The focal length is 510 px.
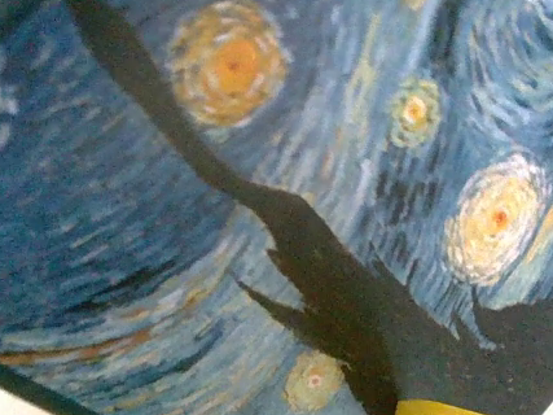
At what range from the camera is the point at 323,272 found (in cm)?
6.9

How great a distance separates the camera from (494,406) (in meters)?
0.101

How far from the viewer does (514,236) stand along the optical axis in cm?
8.5

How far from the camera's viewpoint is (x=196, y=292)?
6.1 cm

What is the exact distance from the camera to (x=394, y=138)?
0.067 metres

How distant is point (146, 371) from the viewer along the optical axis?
61 mm

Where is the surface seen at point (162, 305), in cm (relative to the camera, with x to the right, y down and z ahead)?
(-1.3, 1.2, 5.9)

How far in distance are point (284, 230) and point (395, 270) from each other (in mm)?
21

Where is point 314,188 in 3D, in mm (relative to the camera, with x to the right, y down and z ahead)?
(5, -2, 64)

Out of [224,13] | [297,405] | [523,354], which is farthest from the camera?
[523,354]

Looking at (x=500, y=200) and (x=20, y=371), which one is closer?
(x=20, y=371)

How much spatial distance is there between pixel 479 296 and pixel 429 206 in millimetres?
23

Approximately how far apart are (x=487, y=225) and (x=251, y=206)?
0.138 feet

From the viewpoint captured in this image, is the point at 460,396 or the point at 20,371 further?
the point at 460,396

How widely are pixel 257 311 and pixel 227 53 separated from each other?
0.105ft

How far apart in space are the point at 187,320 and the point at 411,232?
3.4cm

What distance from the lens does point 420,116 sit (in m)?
0.067

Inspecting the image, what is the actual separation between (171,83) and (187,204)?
1.3 centimetres

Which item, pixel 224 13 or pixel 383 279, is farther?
pixel 383 279

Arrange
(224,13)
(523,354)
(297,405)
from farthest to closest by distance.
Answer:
(523,354)
(297,405)
(224,13)

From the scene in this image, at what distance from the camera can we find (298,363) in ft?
0.234

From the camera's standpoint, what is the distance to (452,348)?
0.087 m

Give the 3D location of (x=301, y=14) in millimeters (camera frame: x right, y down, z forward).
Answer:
(3, -21, 56)
